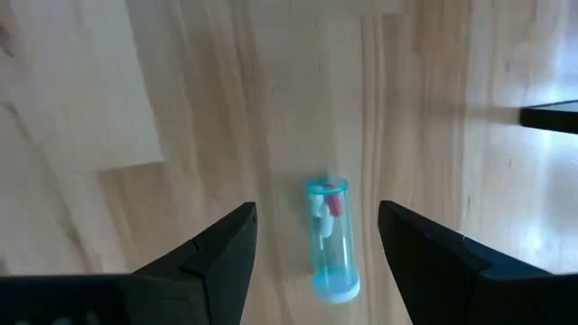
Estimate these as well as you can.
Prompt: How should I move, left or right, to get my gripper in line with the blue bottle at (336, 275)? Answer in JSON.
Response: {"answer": "right"}

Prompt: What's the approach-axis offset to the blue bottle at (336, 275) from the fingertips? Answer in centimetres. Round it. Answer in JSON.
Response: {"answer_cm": 4}

